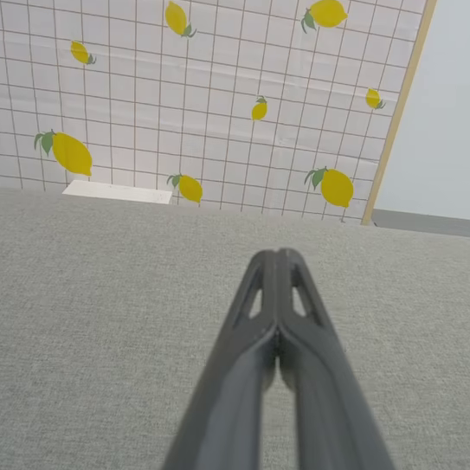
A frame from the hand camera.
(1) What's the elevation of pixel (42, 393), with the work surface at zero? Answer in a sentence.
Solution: Measured up from the work surface, pixel (42, 393) is at 0.0 inches.
